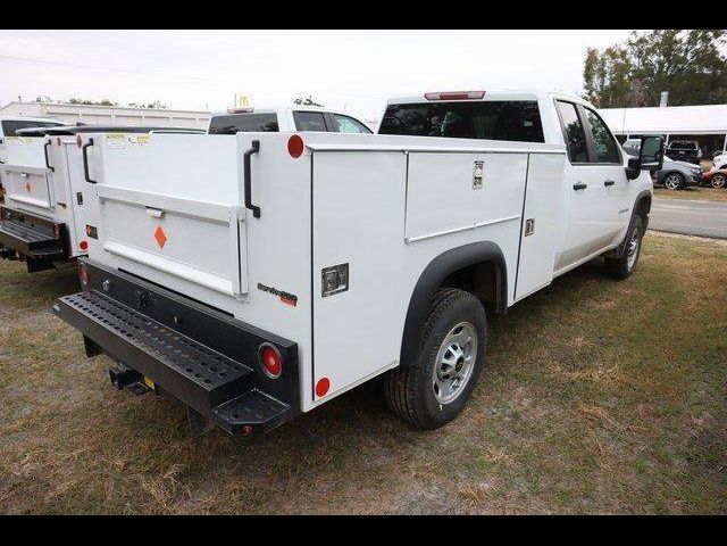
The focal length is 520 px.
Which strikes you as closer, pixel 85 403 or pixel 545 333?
pixel 85 403

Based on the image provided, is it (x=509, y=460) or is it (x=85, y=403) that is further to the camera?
(x=85, y=403)

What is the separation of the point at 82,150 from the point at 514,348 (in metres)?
3.57

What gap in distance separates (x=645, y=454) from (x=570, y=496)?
69 centimetres

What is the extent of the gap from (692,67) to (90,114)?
60.7 meters

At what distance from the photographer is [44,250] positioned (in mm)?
5000

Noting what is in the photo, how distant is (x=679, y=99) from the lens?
56.7 m

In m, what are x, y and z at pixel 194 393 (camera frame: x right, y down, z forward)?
(-0.73, 0.52, 2.22)

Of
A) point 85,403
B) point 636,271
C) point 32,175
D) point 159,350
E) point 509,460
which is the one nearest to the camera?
point 159,350

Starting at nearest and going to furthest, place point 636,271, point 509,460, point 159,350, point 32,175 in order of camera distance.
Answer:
point 159,350 → point 509,460 → point 32,175 → point 636,271

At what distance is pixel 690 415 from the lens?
343 cm

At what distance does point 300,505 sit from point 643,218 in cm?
608

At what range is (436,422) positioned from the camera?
3127mm

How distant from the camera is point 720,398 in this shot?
3650 millimetres

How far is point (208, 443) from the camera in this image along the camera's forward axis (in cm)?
304

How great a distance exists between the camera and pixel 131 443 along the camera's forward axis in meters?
3.03

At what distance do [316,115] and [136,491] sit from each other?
242 inches

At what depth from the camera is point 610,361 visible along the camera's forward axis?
13.9 ft

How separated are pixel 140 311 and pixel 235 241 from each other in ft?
3.48

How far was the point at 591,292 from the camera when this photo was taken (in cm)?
599

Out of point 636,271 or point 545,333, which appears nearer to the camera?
point 545,333

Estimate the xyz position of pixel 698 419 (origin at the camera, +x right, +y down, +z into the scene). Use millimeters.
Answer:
(2206, 963, 3398)

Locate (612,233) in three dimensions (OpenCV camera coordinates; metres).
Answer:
(2.72, -0.43, 5.62)
